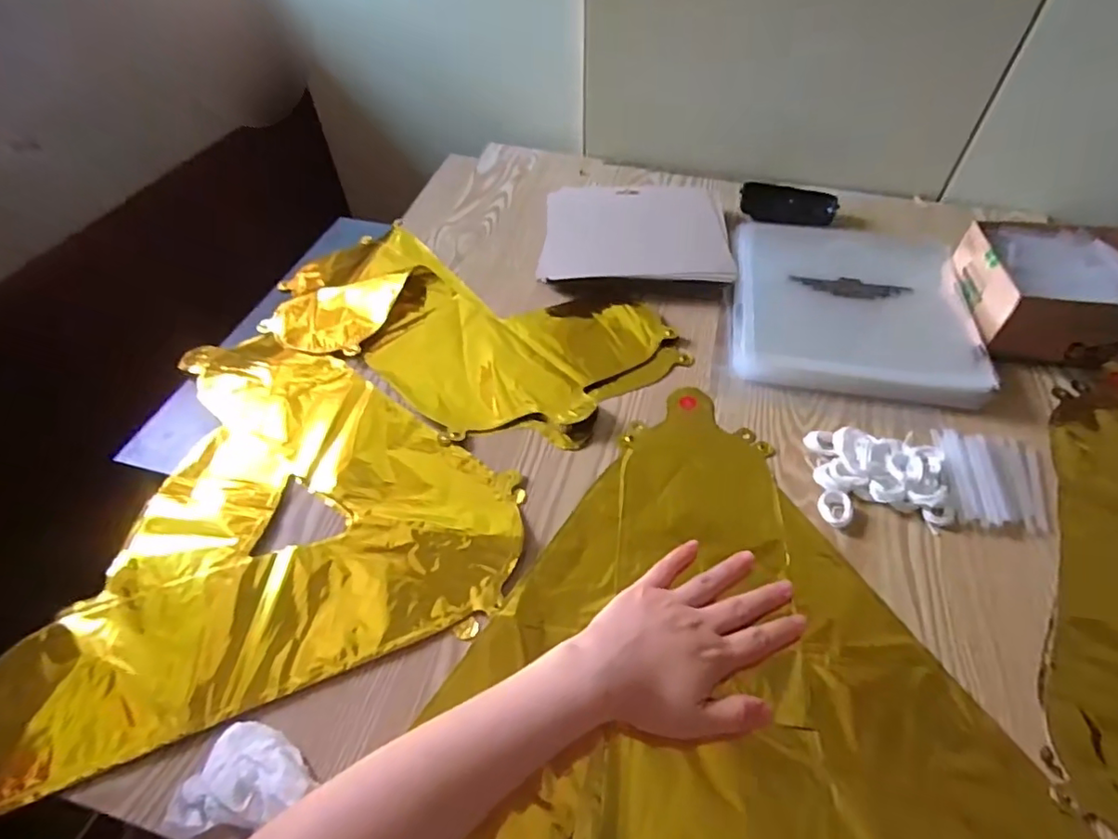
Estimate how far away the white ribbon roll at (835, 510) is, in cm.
42.4
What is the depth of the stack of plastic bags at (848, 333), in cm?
56.2
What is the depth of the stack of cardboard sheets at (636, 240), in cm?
63.0
